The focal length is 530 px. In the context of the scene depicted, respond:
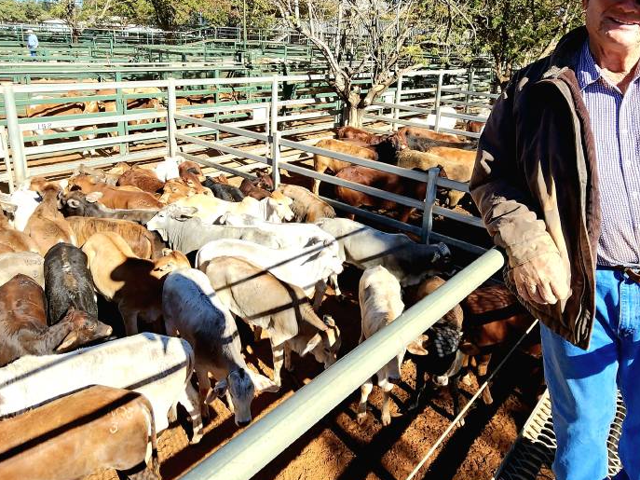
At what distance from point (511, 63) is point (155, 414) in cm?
1552

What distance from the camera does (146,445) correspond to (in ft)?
11.0

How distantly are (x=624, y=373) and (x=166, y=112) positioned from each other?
9.27 metres

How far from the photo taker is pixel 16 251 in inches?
216

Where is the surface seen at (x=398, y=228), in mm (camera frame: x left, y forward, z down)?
(-1043, 6869, -150)

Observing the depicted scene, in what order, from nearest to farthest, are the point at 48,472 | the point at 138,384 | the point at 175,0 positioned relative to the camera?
the point at 48,472 → the point at 138,384 → the point at 175,0

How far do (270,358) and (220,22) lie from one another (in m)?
37.7

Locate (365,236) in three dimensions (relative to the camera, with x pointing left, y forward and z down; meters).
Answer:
(-0.53, 5.98, -0.05)

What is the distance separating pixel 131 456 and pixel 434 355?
2.27 meters

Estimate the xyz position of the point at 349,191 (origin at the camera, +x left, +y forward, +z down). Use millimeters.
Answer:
(-449, 7606, -705)

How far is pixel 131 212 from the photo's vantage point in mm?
6760

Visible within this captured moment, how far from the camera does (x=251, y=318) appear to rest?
4.96 meters

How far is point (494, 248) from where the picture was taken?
1714 mm

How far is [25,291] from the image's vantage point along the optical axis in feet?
15.2

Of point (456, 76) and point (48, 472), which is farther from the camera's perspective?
point (456, 76)

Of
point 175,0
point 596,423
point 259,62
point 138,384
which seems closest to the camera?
point 596,423

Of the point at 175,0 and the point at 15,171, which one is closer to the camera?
the point at 15,171

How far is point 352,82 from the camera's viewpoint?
40.2 feet

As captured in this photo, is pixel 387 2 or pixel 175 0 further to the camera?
pixel 175 0

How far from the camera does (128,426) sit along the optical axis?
323cm

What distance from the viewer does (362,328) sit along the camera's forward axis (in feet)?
15.4

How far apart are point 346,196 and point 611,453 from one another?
5.42 metres

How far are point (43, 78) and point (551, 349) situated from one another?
1893 centimetres
